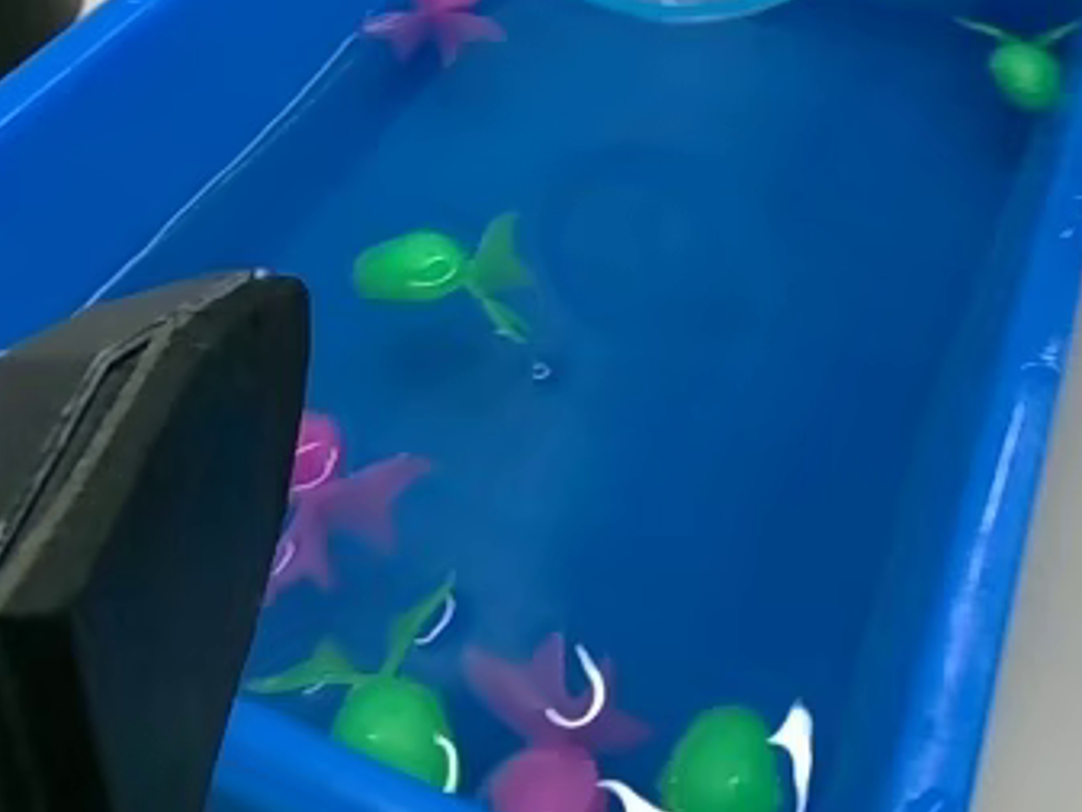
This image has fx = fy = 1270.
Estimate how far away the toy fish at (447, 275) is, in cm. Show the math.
Physical span ≈ 4.1 cm
Endpoints: (354, 270), (530, 280)
Span in the image = √((530 − 354)² + (280 − 270)²) = 176 px
Distance from the camera = focal length × physical span ÷ span in the image = 1270 × 4.1 ÷ 176 = 29.6 cm
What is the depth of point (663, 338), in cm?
28.8
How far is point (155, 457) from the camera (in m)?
0.067
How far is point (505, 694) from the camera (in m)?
0.222
